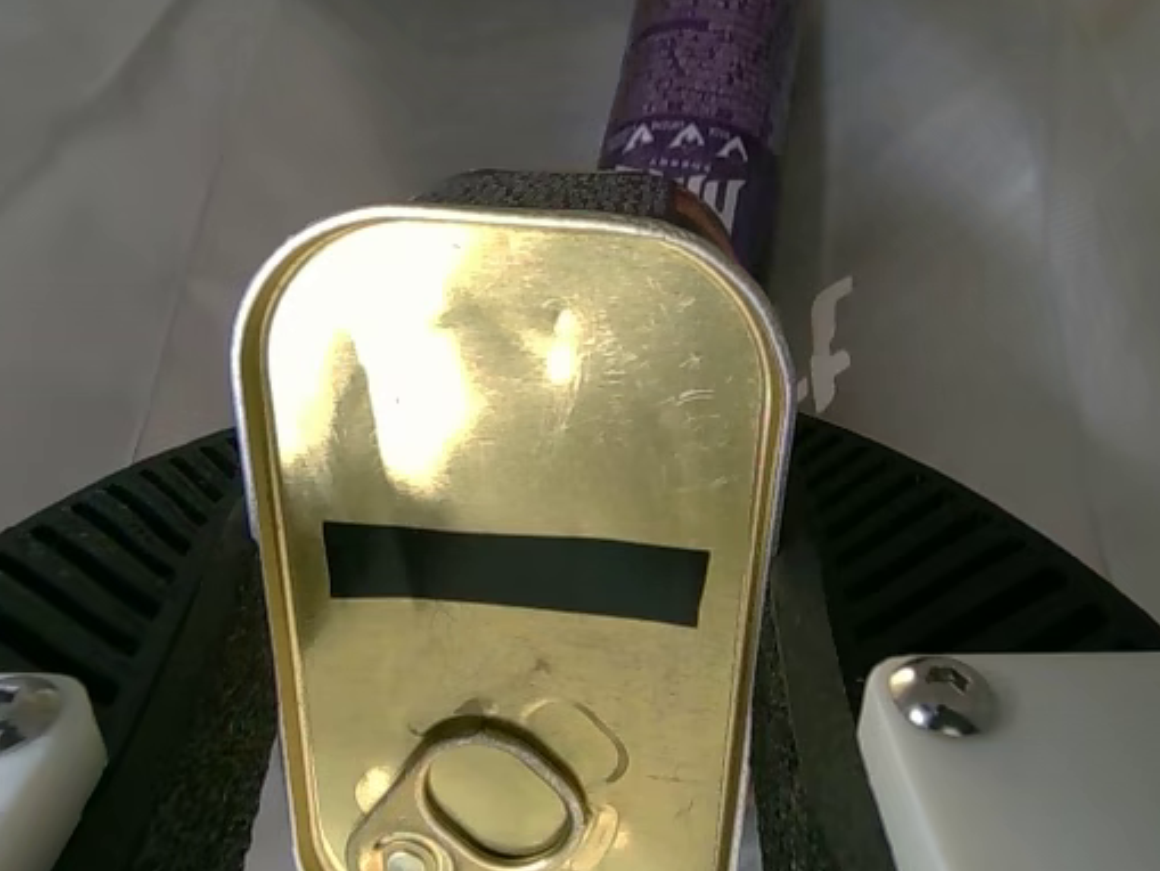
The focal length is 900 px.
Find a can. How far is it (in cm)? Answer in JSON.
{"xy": [714, 44], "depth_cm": 25.0}
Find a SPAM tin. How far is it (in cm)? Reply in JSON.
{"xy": [520, 673], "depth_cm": 9.8}
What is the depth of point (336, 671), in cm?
9.9
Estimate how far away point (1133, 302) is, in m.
0.25
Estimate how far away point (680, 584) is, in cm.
9.4
